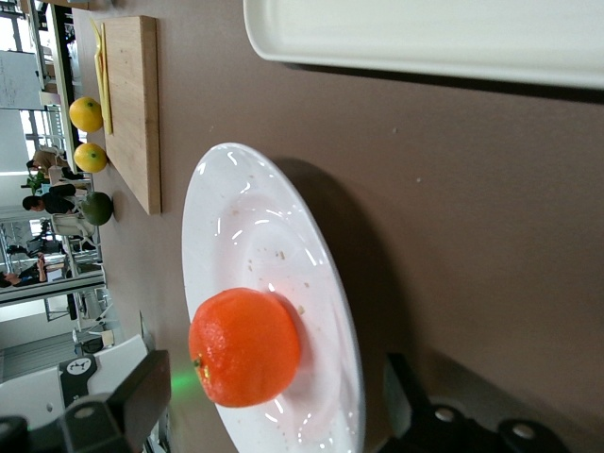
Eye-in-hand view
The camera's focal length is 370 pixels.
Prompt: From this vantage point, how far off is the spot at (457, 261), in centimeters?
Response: 13.9 cm

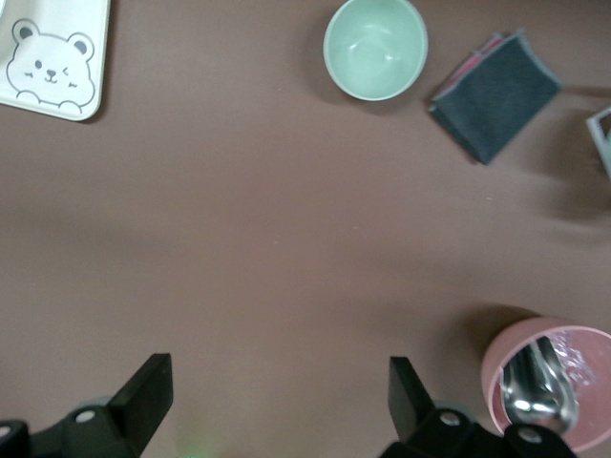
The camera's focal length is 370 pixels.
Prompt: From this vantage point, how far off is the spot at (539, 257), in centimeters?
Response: 54.8 cm

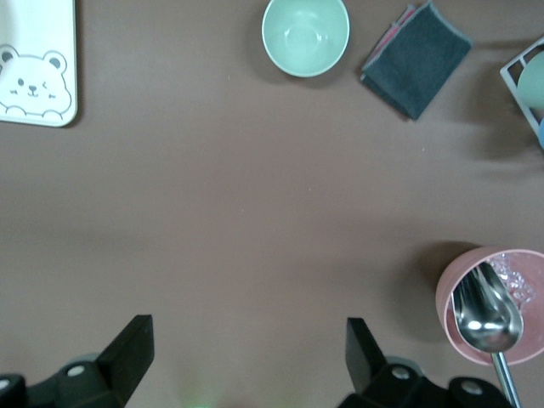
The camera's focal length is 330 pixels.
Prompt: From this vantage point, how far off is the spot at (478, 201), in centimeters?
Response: 55.8 cm

